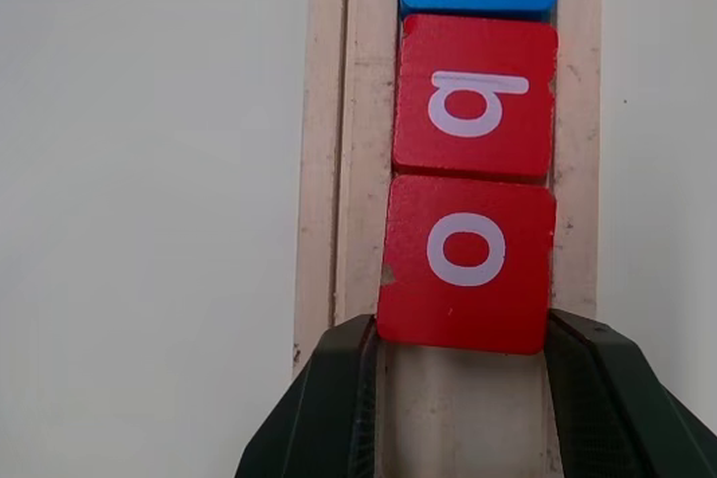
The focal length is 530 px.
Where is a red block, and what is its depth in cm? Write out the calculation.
Position in the image: (467, 257)
Opposite edges: (384, 256), (550, 272)
Span in the image = √((550 - 384)² + (272 - 256)²) = 167 px
Physical span ≈ 3.0 cm
Distance = focal length × physical span / span in the image = 530 × 3.0 / 167 = 9.5 cm
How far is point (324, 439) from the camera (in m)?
0.07
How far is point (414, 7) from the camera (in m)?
0.11
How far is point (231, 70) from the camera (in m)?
0.12
